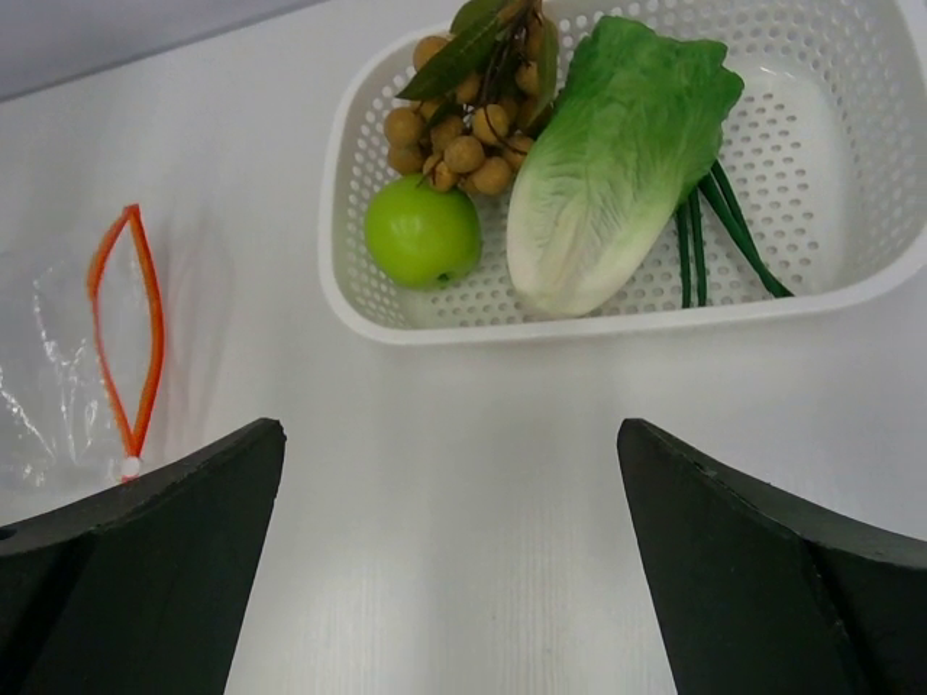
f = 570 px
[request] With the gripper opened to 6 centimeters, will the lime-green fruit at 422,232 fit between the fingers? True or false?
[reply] False
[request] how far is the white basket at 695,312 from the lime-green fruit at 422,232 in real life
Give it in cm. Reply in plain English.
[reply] Measured in 3D, the distance from the lime-green fruit at 422,232 to the white basket at 695,312 is 17.7 centimeters.
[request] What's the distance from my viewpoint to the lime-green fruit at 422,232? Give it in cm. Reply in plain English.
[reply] The range from the camera to the lime-green fruit at 422,232 is 37.0 centimeters.
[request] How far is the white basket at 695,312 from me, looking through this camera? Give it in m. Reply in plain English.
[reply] Looking through the camera, the white basket at 695,312 is about 0.285 meters away.
